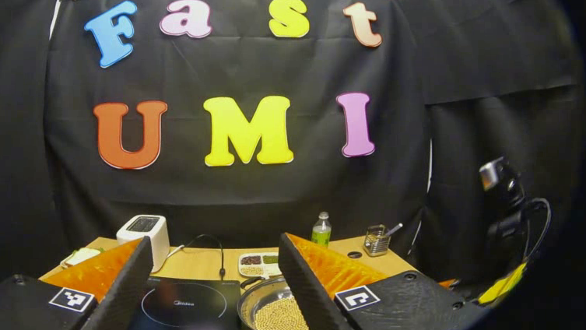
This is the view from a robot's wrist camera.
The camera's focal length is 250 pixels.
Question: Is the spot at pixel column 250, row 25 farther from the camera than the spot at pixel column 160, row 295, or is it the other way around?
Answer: The spot at pixel column 250, row 25

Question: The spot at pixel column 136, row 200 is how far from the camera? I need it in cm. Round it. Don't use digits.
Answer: Eighty-six centimetres

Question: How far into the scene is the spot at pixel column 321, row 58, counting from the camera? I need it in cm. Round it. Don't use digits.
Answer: One hundred three centimetres

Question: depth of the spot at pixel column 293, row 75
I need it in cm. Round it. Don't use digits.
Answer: One hundred centimetres

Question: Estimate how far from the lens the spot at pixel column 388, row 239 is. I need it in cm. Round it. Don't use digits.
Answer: Eighty-two centimetres

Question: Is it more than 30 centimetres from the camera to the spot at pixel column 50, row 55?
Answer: Yes

